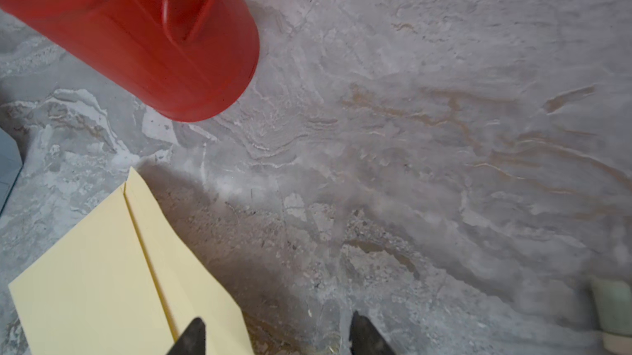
[request] how much to nudge the hand left or right for the yellow envelope at pixel (102, 296)
Say it as you would aloud.
[reply] Twelve centimetres to the left.
[request] In the direction the gripper is pointing, how far off is the yellow envelope at pixel (102, 296)? Say it as you would aloud.
[reply] Seven centimetres.
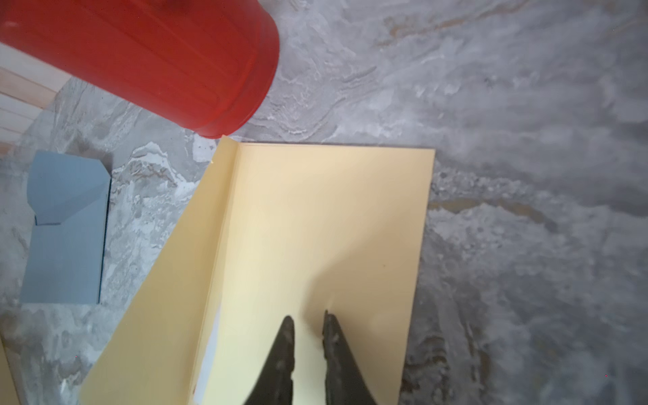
[request] how much to nudge the hand left or right for the letter paper at pixel (211, 350)
Say it as you would aloud.
[reply] Six centimetres to the left.
[request] In the direction the gripper is pointing, how far off is the yellow envelope at pixel (332, 217)? Say it as you would aloud.
[reply] Three centimetres.
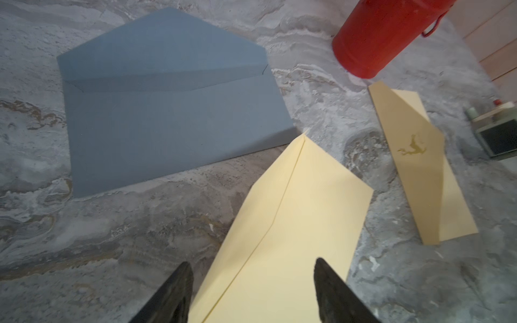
[request] how much to nudge the hand left or right for the grey envelope at pixel (168, 112)
Say it as you would aloud.
[reply] Nine centimetres to the left.
[request] In the direction the gripper is pointing, how far off is the grey envelope at pixel (168, 112)? Say it as you would aloud.
[reply] Thirteen centimetres.
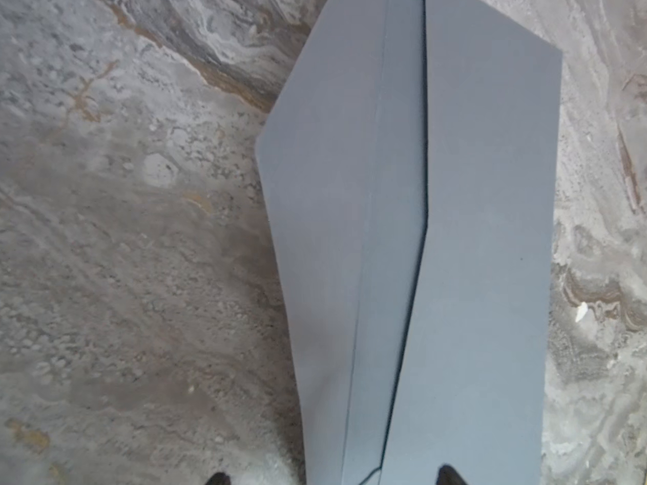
[request] how much to nudge the hand left or right for the grey envelope at pixel (464, 240)
Say it as you would aloud.
[reply] Six centimetres to the right.
[request] In the direction the gripper is pointing, how far off is the grey envelope at pixel (464, 240)? Say it as you would aloud.
[reply] Nine centimetres.
